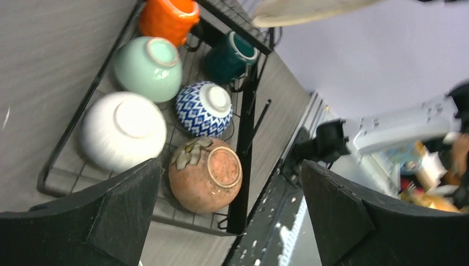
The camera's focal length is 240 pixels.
**Let's figure out how wide the brown bowl at [206, 171] is.**
4.6 inches.

**Identify whichever of the brown bowl at [206, 171] and the dark teal mug at [228, 61] lies farther from the camera.**
The dark teal mug.

**Quick one: depth of the orange mug at [168, 16]?**
15.7 inches.

